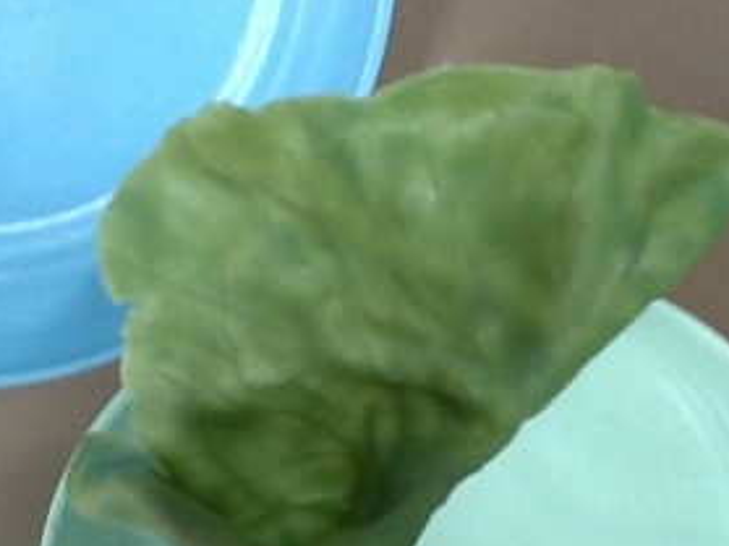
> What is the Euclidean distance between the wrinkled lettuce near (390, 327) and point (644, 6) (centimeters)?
13.5 cm
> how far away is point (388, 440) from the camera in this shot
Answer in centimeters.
12.5 cm
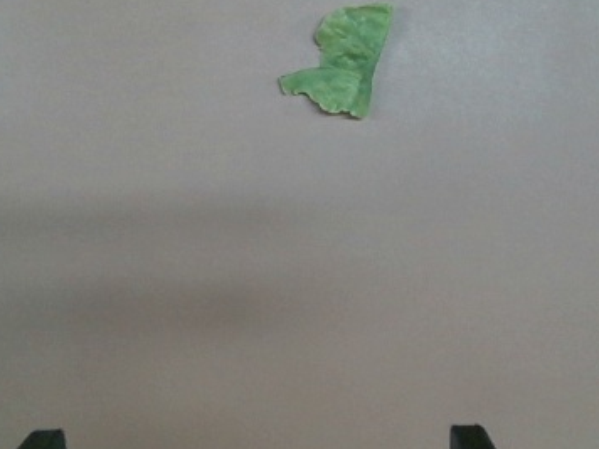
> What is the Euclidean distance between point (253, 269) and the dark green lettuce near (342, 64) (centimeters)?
21.8 cm
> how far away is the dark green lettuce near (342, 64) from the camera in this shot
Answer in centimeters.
60.7 cm
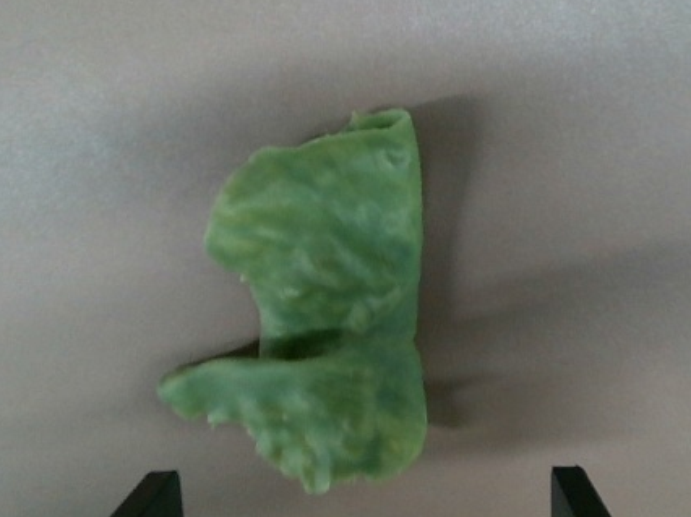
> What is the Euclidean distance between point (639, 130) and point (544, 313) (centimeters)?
6.3 cm
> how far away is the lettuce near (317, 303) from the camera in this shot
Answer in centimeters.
19.6 cm
